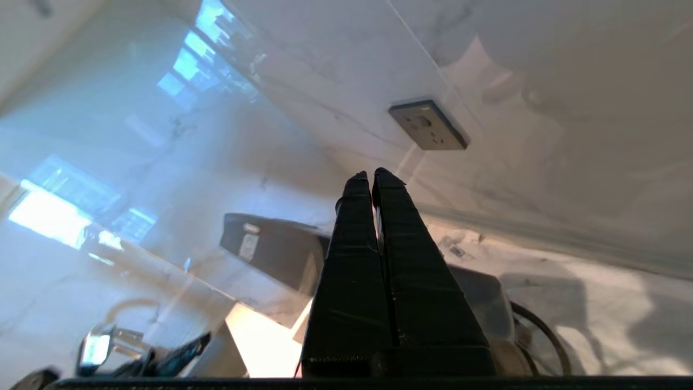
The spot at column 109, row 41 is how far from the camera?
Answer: 25.8 inches.
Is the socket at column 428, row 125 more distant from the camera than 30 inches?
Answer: No.
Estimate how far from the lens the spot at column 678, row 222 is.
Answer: 13.0 inches.
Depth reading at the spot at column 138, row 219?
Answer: 27.9 inches.
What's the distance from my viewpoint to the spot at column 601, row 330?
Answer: 17.0 inches.
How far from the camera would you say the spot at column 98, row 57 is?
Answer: 25.5 inches.
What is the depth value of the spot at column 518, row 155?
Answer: 15.5 inches.
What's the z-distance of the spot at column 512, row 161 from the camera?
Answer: 16.0 inches.
